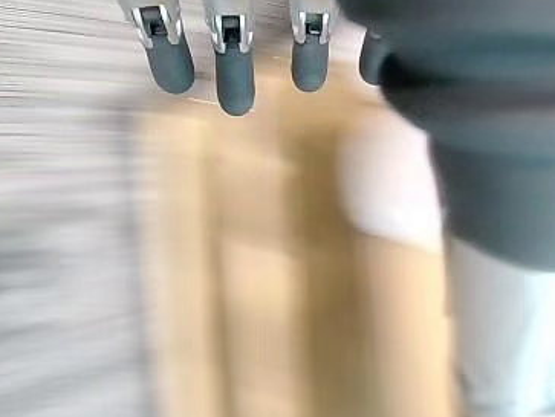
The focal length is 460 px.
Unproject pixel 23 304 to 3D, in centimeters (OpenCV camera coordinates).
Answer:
(-28.0, 10.5, 51.1)

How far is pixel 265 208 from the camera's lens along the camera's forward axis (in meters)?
0.417

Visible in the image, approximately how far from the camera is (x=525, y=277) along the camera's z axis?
0.110 m

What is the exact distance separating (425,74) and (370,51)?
0.028 metres

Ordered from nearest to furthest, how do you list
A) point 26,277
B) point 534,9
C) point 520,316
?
1. point 534,9
2. point 520,316
3. point 26,277

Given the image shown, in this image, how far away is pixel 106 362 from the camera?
0.563 m

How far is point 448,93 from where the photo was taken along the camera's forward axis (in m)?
0.076

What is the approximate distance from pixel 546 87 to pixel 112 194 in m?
0.562

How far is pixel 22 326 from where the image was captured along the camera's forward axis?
20.06 inches

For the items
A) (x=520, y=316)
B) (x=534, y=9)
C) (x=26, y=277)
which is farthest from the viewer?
(x=26, y=277)

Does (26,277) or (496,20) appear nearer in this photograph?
(496,20)

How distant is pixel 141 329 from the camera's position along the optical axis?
59.0 centimetres

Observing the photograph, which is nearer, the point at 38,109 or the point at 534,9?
the point at 534,9

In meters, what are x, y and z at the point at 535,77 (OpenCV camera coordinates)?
(0.040, -0.020, 0.071)

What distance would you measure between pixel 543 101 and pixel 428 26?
0.073ft

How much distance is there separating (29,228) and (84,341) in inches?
5.78

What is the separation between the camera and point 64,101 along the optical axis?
54.6 cm

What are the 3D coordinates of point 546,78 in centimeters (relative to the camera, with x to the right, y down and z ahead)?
(4.1, -2.0, 7.0)

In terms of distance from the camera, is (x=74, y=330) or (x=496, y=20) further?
(x=74, y=330)

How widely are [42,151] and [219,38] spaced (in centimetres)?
48.6

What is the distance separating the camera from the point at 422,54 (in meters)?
0.073

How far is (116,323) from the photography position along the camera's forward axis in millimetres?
572

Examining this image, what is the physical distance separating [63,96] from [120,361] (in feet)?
1.081
